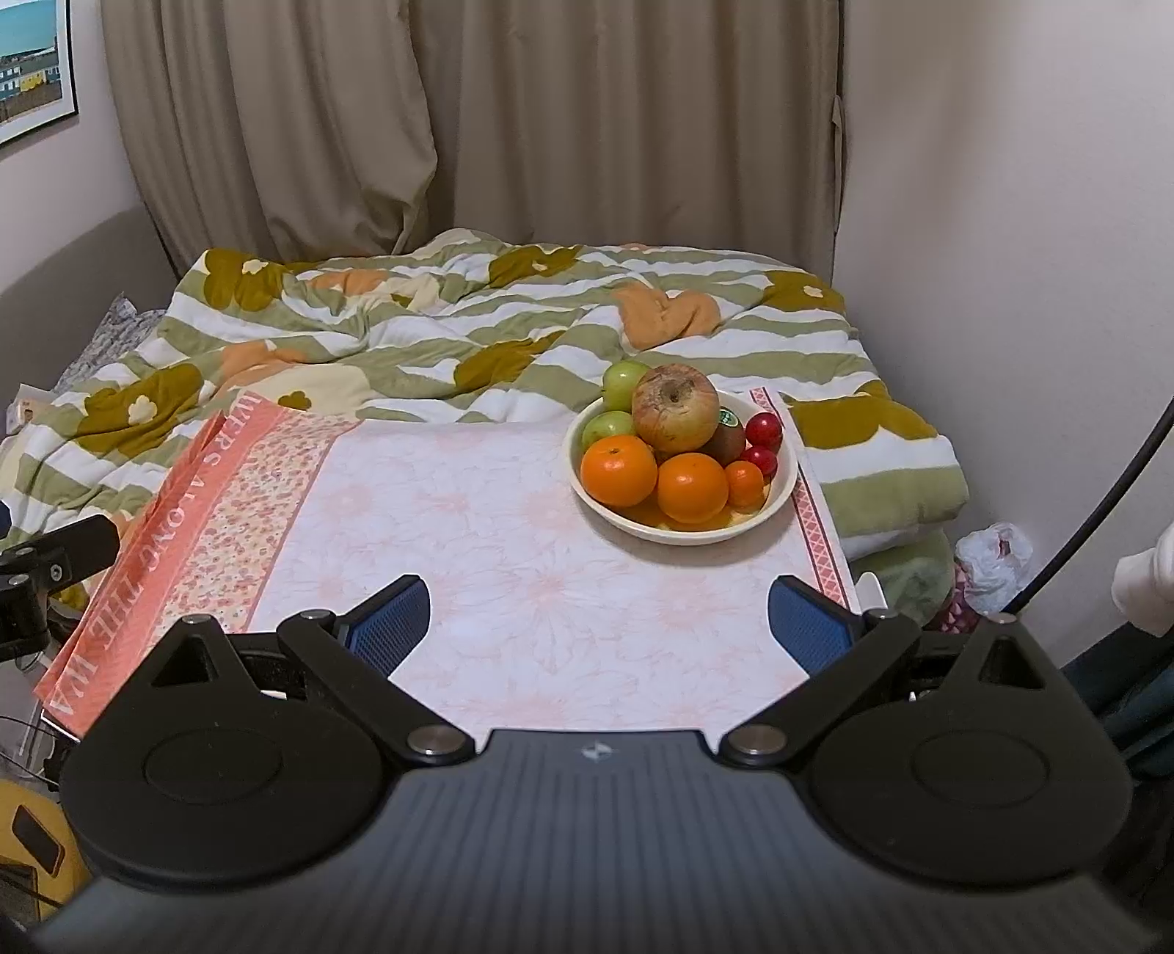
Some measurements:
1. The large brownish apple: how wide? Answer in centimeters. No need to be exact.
About 7 cm across.
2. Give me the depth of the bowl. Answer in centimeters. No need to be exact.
Close to 45 cm.
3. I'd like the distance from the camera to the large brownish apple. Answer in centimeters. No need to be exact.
That's 43 cm.
